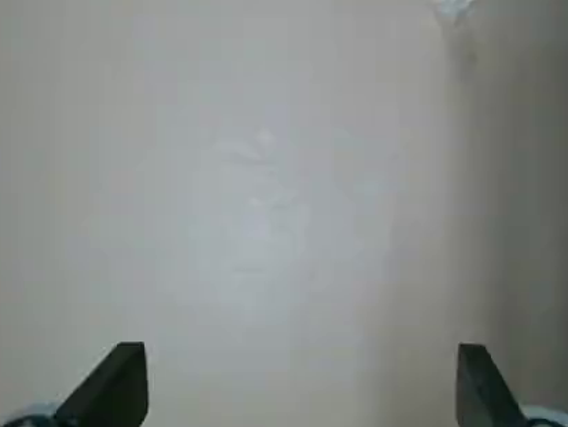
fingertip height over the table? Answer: approximately 432 mm
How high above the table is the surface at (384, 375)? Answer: approximately 0 mm
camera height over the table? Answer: approximately 577 mm
